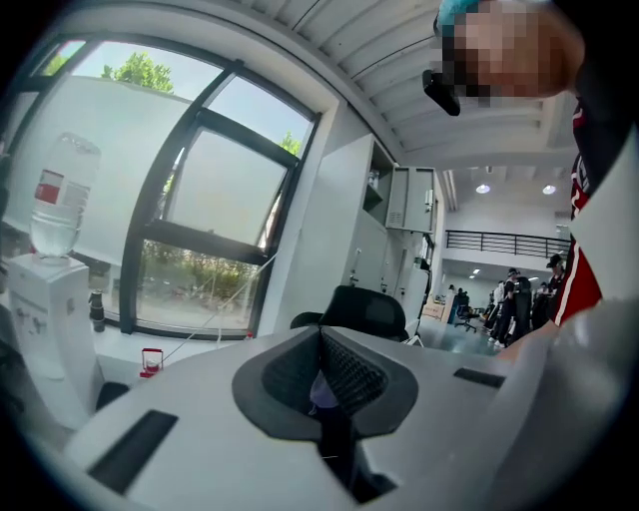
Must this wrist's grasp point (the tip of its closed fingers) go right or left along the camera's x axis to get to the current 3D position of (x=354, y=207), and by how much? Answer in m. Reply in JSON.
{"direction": "right", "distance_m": 0.146}

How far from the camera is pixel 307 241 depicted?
0.878 meters

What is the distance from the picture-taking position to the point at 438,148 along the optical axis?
4.839ft

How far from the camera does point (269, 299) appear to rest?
1.058 metres

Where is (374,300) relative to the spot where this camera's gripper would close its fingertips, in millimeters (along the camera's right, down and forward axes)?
(214, 148, 472)

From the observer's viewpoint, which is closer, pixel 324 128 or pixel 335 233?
pixel 335 233

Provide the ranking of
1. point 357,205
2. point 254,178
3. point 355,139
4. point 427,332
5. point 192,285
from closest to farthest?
point 357,205
point 192,285
point 254,178
point 355,139
point 427,332

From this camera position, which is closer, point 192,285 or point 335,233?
point 335,233

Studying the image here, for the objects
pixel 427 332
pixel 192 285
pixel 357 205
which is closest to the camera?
pixel 357 205

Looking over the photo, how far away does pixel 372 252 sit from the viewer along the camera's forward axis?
0.746 meters

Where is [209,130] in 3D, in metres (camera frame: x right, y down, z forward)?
(-0.826, -0.904, 0.780)

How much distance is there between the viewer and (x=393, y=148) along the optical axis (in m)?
1.677

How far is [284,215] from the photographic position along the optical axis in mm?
1174

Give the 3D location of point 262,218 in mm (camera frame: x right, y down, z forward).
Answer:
(-494, -287, 1210)

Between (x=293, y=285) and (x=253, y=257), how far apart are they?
1.447 feet

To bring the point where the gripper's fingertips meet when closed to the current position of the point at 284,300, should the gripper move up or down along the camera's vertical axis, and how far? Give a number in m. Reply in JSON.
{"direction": "down", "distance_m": 0.254}

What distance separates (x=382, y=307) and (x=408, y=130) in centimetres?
222.1

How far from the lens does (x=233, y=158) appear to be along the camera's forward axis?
96.8 centimetres

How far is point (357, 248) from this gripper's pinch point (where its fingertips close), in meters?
0.579

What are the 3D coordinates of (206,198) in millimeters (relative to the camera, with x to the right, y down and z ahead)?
(-828, -391, 906)

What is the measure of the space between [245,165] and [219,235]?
0.592m

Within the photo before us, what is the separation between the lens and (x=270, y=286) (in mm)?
1100

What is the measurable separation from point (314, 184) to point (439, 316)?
5.568 metres

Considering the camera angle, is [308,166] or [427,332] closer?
[308,166]

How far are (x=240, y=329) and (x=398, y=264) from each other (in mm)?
1385

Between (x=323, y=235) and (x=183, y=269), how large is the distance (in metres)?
0.989

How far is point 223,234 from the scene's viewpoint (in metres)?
1.026
